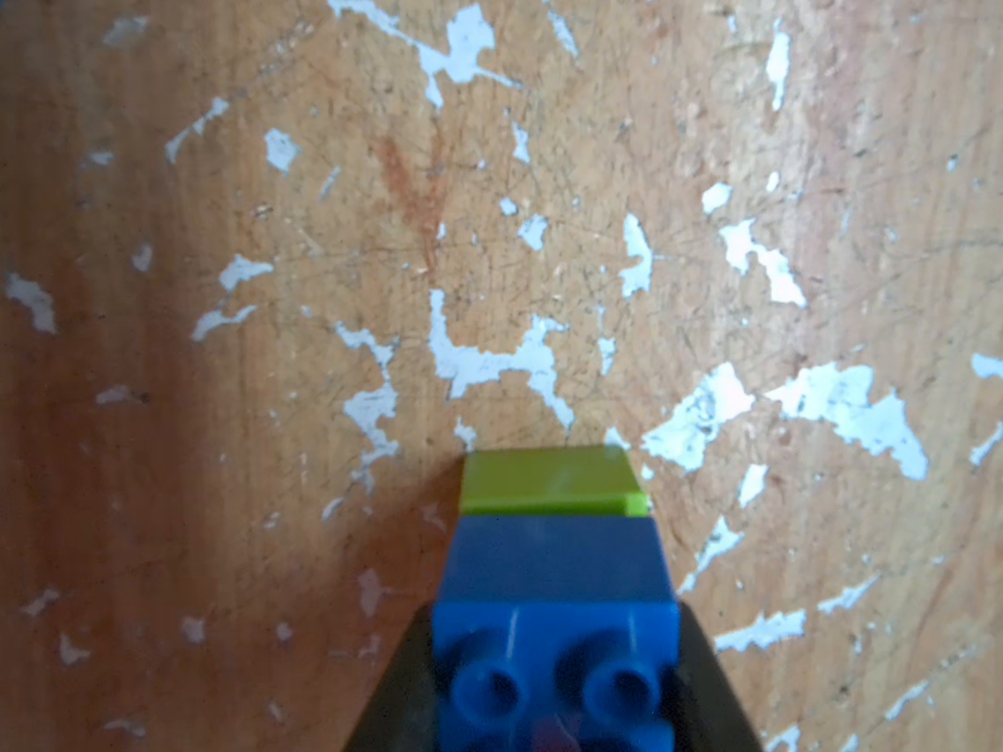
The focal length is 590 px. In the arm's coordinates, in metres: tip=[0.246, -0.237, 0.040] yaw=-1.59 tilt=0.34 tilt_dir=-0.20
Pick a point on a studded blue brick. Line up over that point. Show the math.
Studded blue brick: at (553, 612)
Going straight down, the gripper lands at: (554, 634)
Error right in the picture ≈ -0.001 m
Error up in the picture ≈ 0.017 m
Picture right, in the arm's axes = (cos(yaw), sin(yaw)) = (cos(-1.59), sin(-1.59)) = (-0.019, -1.000)
Picture up, in the arm's axes = (-sin(yaw), cos(yaw)) = (1.000, -0.019)
Move = error right × picture right + error up × picture up = -0.001 × (-0.019, -1.000) + 0.017 × (1.000, -0.019) = (0.017, 0.001) m
Goal = tip + move = (0.246, -0.237) + (0.017, 0.001) = (0.263, -0.236) m
Distance to move = √(0.017² + 0.001²) = 0.017 m
Already lined up (within 0.02 m)? 0.017 < 0.02, so yes
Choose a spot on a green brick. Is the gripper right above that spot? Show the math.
Green brick: at (530, 495)
Going straight down, the gripper lands at: (554, 634)
Error right in the picture ≈ -0.003 m
Error up in the picture ≈ 0.020 m
Picture right, in the arm's axes = (cos(yaw), sin(yaw)) = (cos(-1.59), sin(-1.59)) = (-0.019, -1.000)
Picture up, in the arm's axes = (-sin(yaw), cos(yaw)) = (1.000, -0.019)
Move = error right × picture right + error up × picture up = -0.003 × (-0.019, -1.000) + 0.020 × (1.000, -0.019) = (0.020, 0.003) m
Goal = tip + move = (0.246, -0.237) + (0.020, 0.003) = (0.266, -0.234) m
Distance to move = √(0.020² + 0.003²) = 0.02022 m
Lined up (within 0.02 m)? 0.02022 ≥ 0.02, so no
